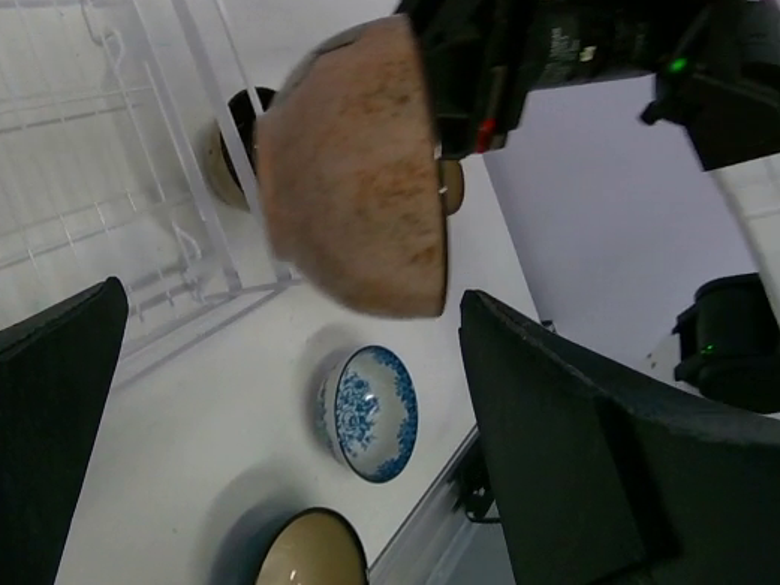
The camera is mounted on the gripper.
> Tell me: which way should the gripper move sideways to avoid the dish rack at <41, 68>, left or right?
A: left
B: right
B
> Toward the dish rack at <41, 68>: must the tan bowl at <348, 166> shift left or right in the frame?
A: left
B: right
A
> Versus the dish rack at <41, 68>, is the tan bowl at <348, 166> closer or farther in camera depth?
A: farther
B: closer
B
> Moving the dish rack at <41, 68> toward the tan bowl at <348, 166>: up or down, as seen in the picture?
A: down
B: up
A
